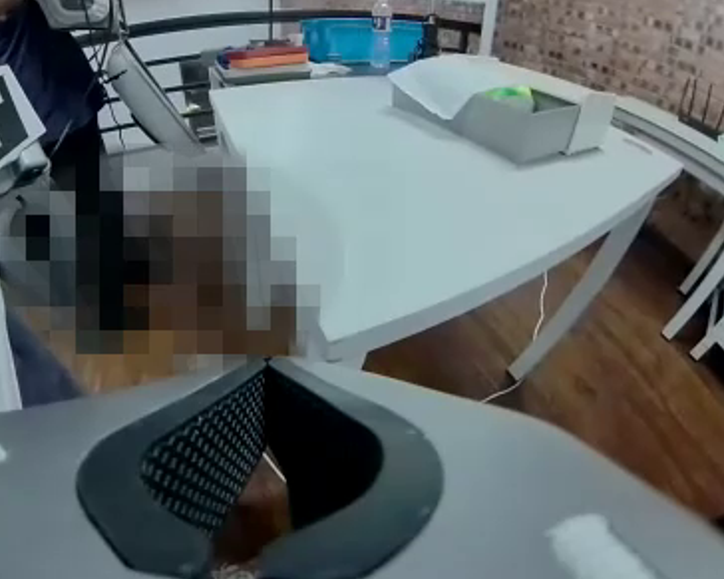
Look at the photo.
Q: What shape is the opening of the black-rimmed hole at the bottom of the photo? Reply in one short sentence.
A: It is a rounded, roughly oval shape that narrows to a point at the top.
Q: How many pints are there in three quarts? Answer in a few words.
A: Six pints
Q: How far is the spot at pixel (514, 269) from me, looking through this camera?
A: The spot at pixel (514, 269) lies at roughly 0.198 m from the camera.
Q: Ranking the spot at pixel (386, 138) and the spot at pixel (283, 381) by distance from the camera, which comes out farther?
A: Comparing the spot at pixel (283, 381) and the spot at pixel (386, 138), the more distant object is the spot at pixel (386, 138).
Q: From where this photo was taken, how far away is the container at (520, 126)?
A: From the look of it, the container at (520, 126) is 0.289 m from the camera.
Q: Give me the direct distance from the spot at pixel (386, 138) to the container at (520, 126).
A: Measured point to point, the spot at pixel (386, 138) and the container at (520, 126) are 0.148 m apart.
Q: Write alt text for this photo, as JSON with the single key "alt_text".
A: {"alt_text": "Wide-angle indoor view of a white table with an open grey box on it, with a pixelated area to the left."}
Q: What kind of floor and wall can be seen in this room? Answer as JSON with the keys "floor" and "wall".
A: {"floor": "brown wood", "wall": "brick pattern"}
